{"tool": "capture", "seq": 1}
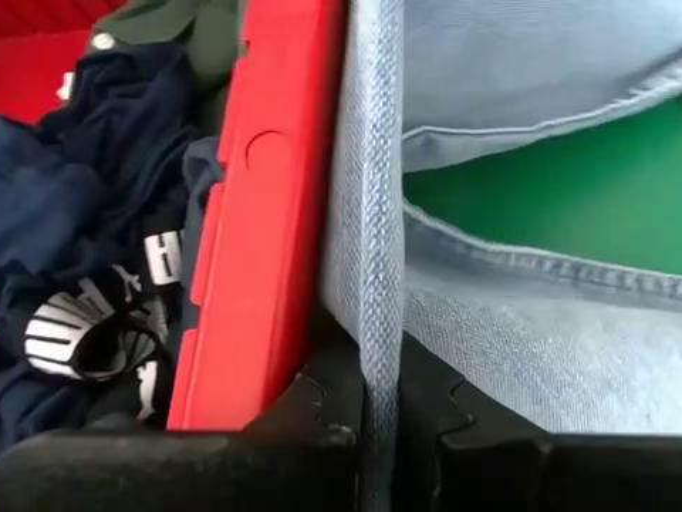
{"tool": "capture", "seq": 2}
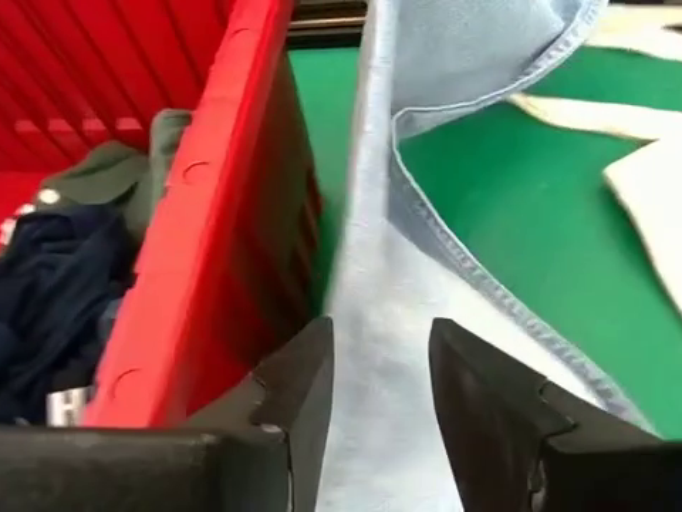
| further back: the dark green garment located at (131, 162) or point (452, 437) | dark green garment located at (131, 162) |
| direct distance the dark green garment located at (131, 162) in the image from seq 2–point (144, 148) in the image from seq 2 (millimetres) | 28 |
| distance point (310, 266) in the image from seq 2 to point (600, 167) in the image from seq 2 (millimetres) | 236 |
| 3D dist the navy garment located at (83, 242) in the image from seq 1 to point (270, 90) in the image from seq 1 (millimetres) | 116 |
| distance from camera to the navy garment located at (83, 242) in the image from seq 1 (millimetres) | 172 |
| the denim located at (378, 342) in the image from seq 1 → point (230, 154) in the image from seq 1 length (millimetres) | 49 |
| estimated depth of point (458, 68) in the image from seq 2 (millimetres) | 300 |
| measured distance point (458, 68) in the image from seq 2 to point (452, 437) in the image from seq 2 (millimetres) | 267 |
